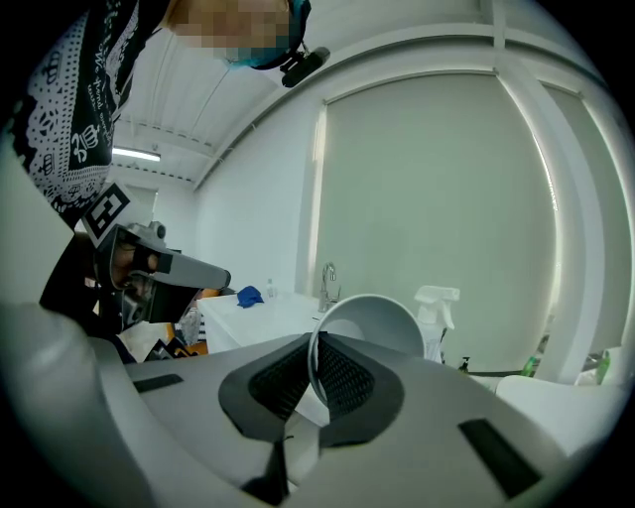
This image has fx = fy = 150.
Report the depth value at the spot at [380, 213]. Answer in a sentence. The depth is 82.3 cm.
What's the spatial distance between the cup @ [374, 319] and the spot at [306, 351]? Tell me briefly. Estimated: 6.8 cm.
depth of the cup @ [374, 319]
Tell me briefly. Close to 12.3 cm.
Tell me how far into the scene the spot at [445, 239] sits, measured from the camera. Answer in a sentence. That's 62.0 cm.
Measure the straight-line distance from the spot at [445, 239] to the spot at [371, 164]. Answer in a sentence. I get 65.1 cm.
